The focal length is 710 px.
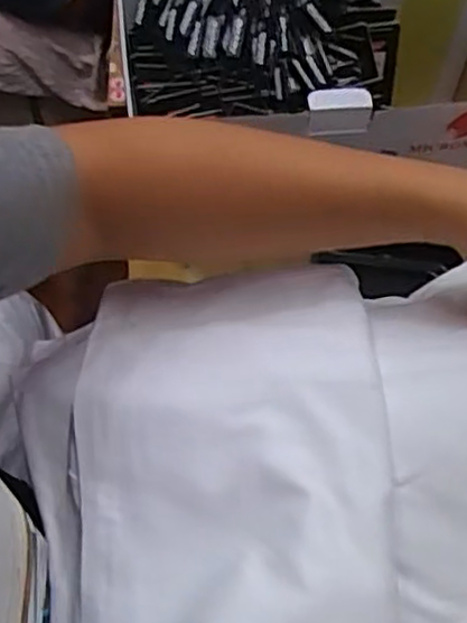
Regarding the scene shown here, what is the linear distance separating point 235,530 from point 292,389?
0.239ft

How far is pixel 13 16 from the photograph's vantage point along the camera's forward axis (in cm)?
113.4

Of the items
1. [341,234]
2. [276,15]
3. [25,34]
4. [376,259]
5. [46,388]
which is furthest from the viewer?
[25,34]

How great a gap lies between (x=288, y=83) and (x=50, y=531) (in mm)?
323

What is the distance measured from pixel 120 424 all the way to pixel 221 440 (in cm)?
5.6

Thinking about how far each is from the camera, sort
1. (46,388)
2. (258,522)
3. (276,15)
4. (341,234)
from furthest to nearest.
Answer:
(276,15)
(46,388)
(341,234)
(258,522)

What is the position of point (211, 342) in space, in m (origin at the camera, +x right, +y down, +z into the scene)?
(-0.012, 0.017, 0.373)

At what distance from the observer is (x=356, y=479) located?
1.061 ft

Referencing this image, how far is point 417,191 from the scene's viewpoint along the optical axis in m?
0.337

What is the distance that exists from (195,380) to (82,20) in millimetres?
903

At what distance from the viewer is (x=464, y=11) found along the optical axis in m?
0.565

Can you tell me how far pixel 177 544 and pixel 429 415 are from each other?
0.137 m

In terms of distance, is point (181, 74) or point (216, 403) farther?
point (181, 74)

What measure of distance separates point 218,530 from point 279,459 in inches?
1.75

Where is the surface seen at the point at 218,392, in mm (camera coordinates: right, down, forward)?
(-7, 41, 351)

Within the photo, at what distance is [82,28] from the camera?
1.109 metres

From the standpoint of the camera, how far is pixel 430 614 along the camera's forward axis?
0.326m

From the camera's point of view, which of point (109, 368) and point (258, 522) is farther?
point (109, 368)

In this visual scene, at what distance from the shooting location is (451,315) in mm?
393

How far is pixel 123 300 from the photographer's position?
409 millimetres

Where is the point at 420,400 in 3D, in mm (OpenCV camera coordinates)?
(91, 44, 351)

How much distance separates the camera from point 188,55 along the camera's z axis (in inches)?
19.61

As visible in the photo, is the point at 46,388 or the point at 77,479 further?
the point at 46,388
